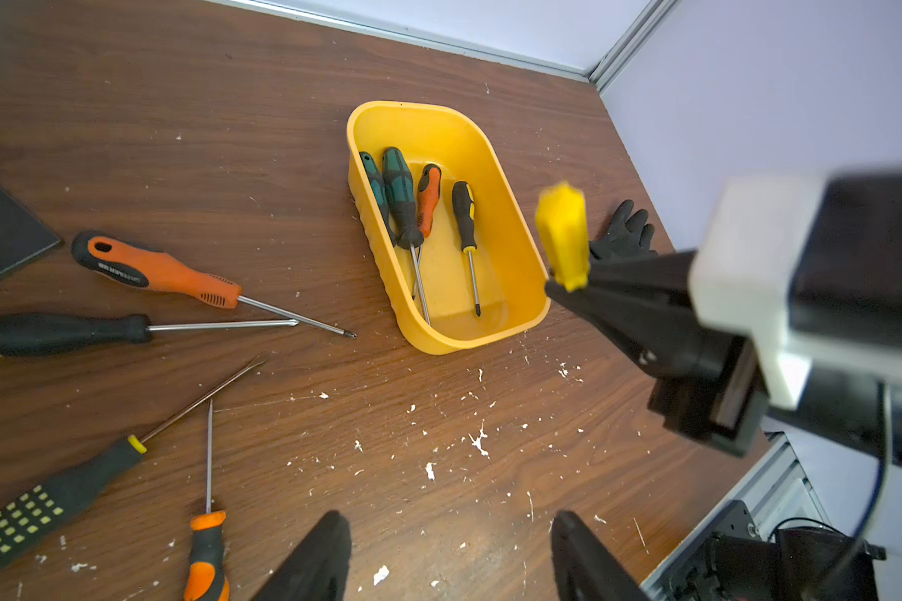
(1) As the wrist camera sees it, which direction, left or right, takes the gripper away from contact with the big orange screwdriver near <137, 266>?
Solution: Right
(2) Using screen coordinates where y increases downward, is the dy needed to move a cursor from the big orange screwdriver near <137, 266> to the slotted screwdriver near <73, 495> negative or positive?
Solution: Positive
